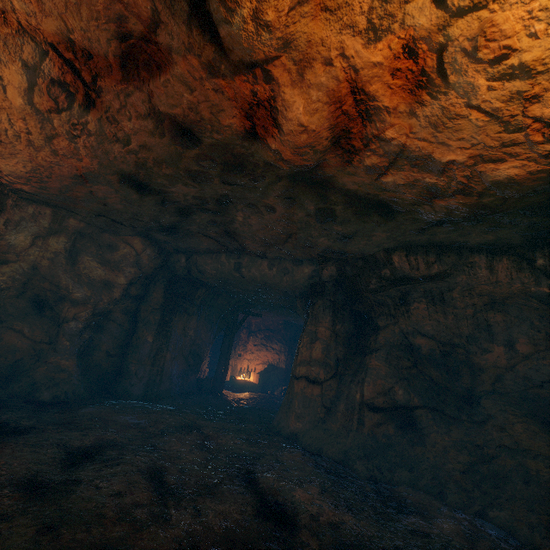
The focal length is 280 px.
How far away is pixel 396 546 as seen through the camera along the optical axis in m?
3.55

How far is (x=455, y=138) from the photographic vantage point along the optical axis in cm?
308

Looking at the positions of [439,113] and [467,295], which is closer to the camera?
[439,113]

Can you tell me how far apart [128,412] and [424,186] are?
26.4 feet

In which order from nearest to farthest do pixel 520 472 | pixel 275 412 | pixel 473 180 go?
pixel 473 180 < pixel 520 472 < pixel 275 412

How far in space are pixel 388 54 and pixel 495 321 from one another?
6.75 m

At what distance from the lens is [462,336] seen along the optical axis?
6.98 m

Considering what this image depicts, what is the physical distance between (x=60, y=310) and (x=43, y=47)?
7.02 m

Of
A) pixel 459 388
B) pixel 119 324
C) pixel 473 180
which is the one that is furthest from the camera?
pixel 119 324

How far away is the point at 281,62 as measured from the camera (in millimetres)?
2746

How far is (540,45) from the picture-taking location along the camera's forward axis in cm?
206

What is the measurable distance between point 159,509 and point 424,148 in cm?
539

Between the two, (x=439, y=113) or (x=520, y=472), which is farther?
(x=520, y=472)

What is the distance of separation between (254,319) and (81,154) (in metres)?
14.3

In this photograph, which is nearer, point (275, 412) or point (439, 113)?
point (439, 113)

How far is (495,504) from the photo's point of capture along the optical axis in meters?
4.71

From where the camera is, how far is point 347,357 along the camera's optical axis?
8211 mm

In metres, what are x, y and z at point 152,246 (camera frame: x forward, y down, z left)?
(9.38, -0.98, 4.17)

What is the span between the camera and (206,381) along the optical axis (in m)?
13.2

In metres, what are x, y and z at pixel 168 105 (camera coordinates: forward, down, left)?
(3.39, -2.09, 1.31)

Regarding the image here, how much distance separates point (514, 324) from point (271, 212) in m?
6.30

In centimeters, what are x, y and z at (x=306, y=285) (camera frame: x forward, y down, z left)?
(906, 35, -103)

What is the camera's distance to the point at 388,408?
697cm
